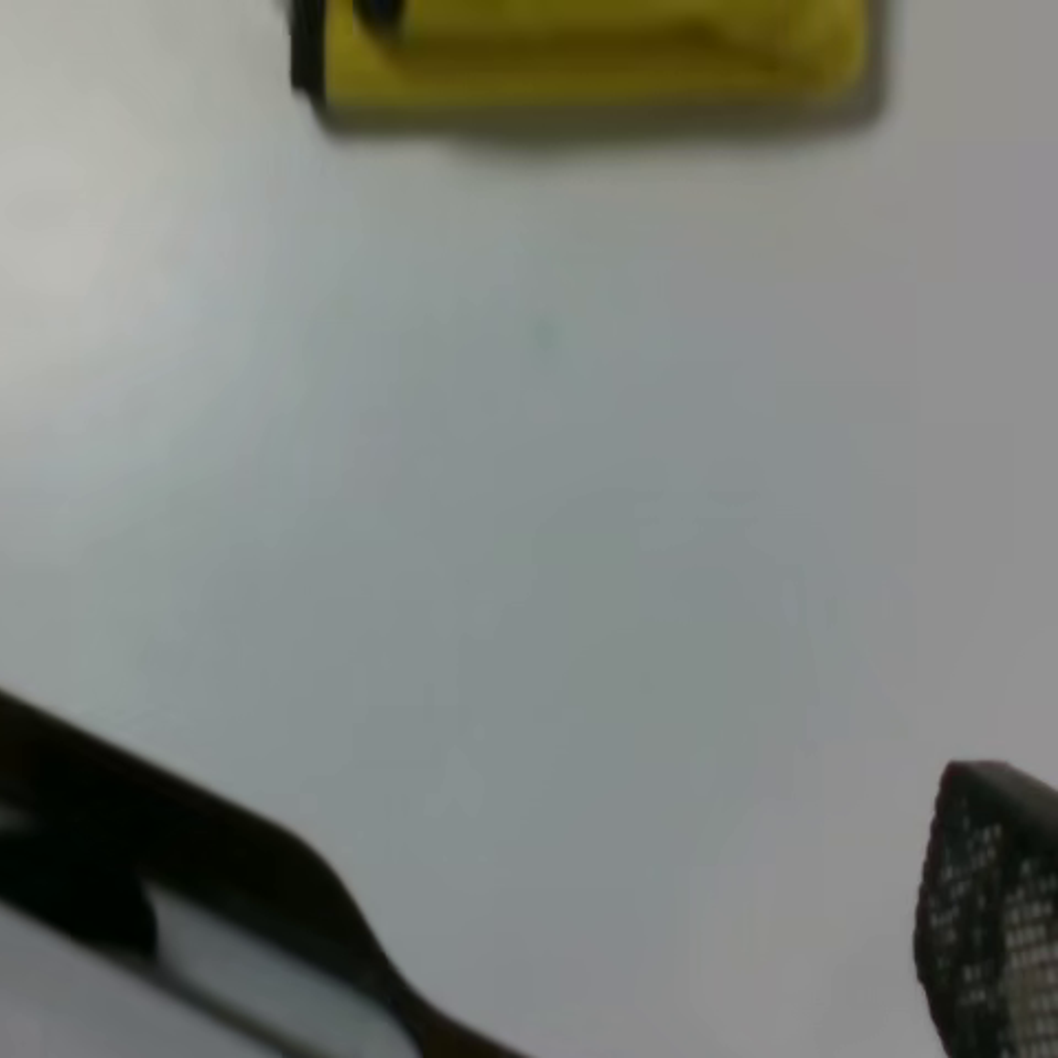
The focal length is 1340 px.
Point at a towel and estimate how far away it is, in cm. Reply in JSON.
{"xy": [596, 49], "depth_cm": 37.9}
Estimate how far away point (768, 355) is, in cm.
37.3
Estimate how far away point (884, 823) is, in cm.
35.1
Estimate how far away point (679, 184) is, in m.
0.384
